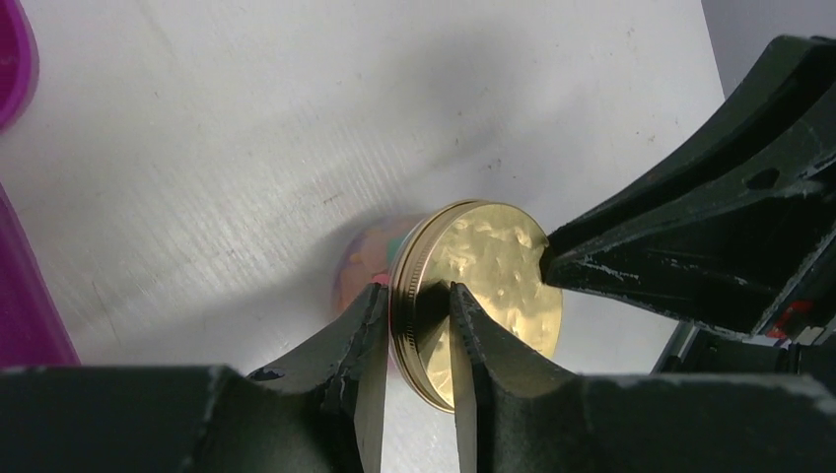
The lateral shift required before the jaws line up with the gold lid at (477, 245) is 2 centimetres to the right.
